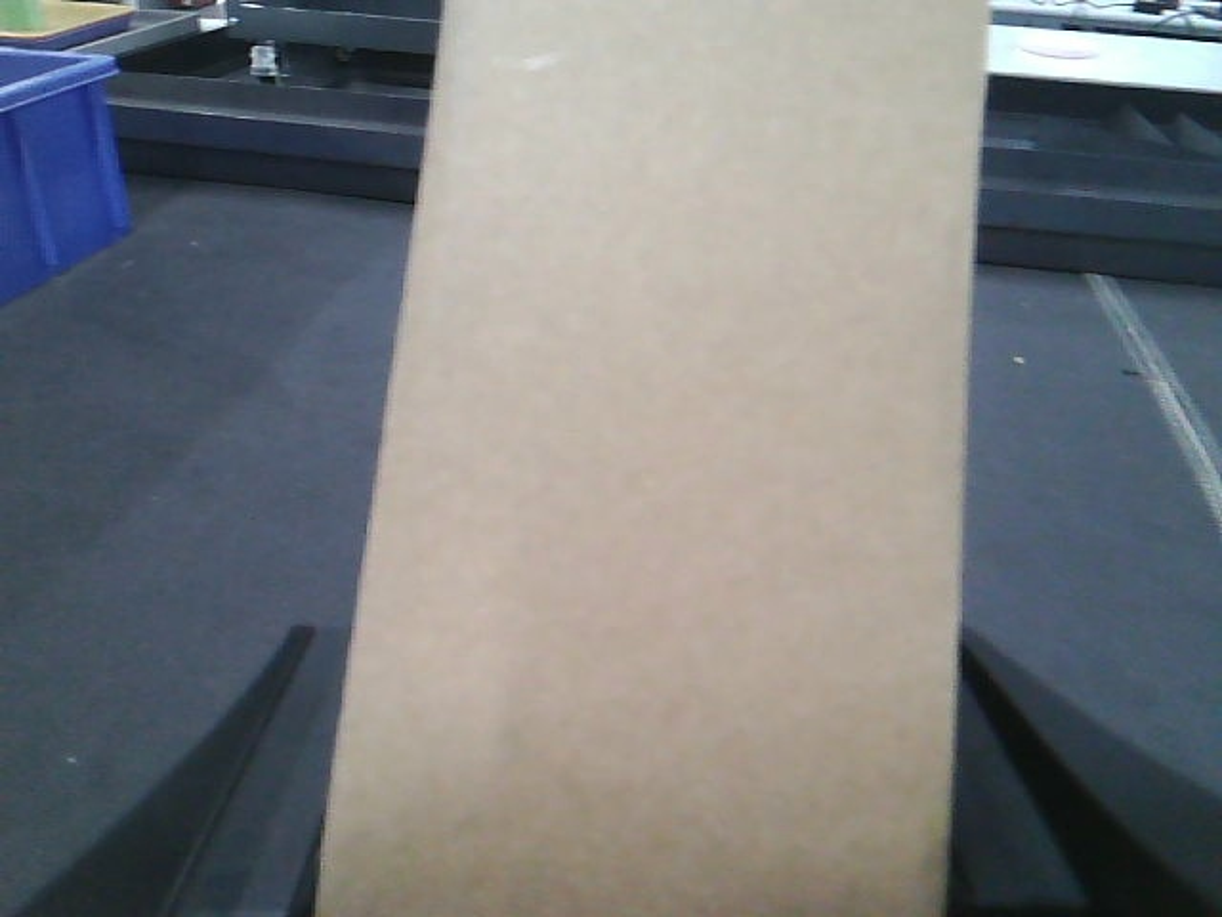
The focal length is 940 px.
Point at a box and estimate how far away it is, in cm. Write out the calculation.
Position in the image: (671, 495)
Edges: (381, 445), (962, 473)
Apparent span = √((962 − 381)² + (473 − 445)²) = 582 px
True span ≈ 5.1 cm
Depth = focal length × true span / apparent span = 940 × 5.1 / 582 = 8.2 cm
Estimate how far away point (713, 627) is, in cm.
8.1
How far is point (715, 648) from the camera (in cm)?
8.1
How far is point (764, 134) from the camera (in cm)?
8.4
